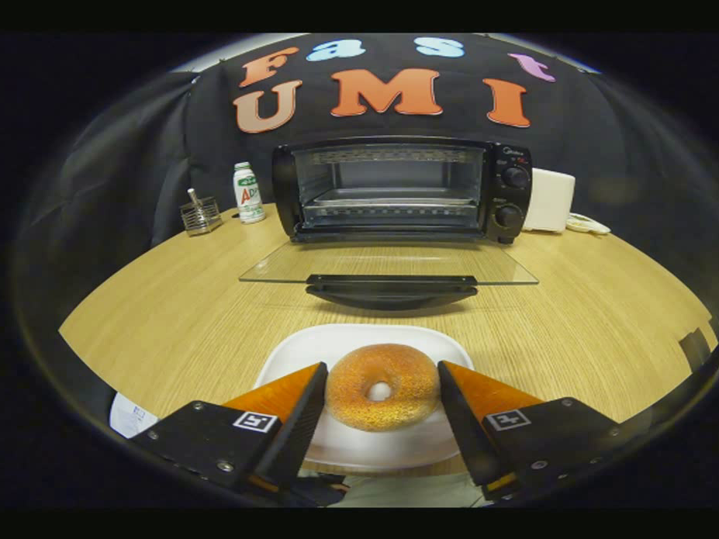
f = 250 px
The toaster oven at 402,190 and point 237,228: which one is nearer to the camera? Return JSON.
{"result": "toaster oven at 402,190"}

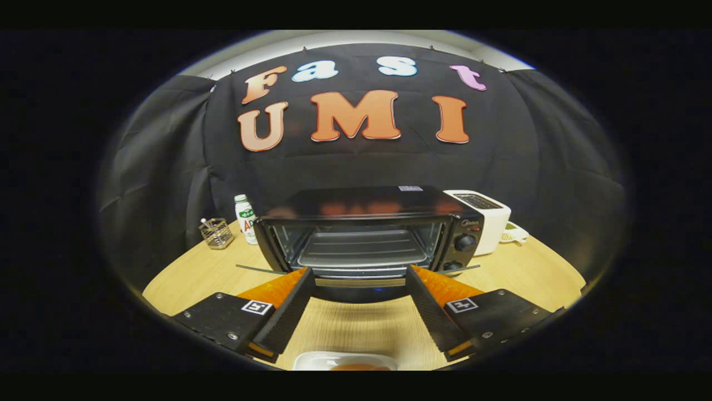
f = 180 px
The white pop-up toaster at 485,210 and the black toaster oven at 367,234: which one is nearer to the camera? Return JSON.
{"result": "white pop-up toaster"}

